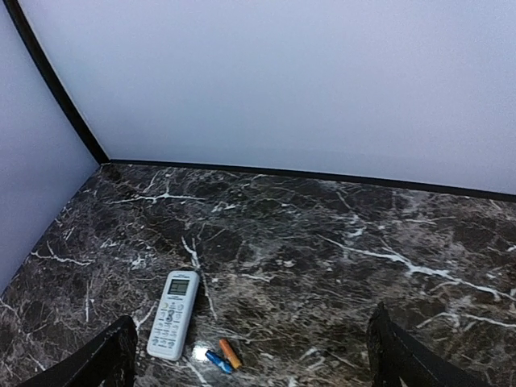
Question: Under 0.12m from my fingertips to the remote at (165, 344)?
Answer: No

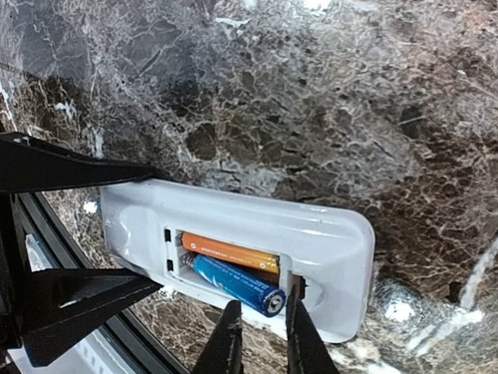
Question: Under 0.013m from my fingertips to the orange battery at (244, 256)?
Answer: No

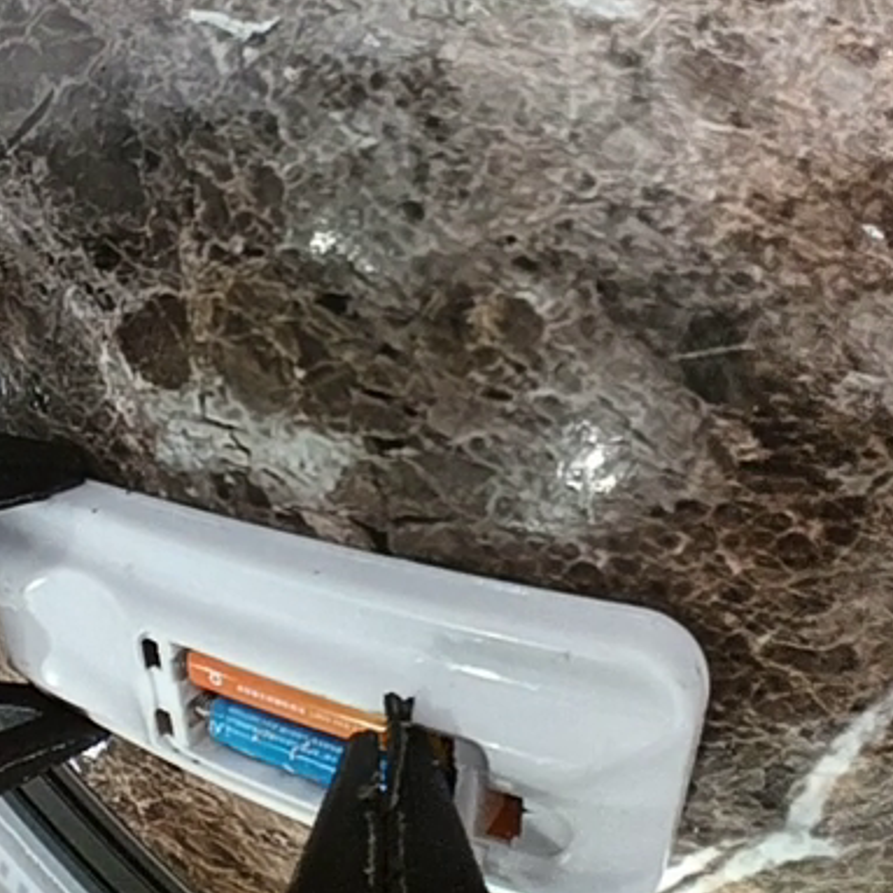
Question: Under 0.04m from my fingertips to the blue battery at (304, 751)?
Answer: Yes

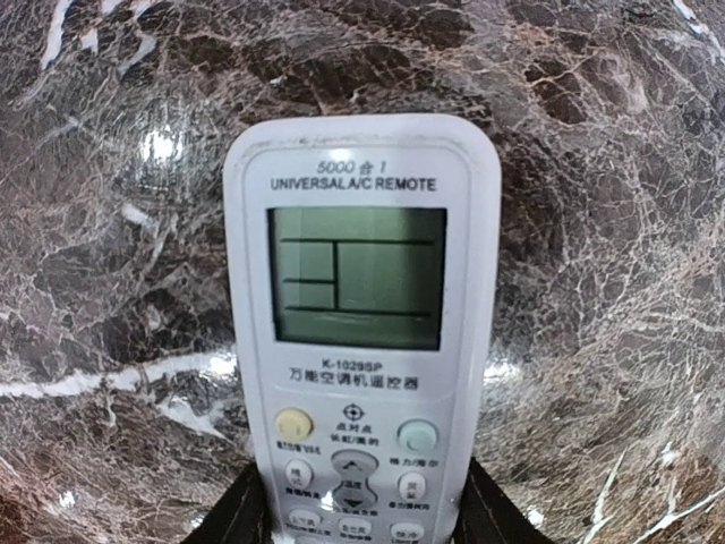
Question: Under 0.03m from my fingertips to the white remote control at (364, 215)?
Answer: No

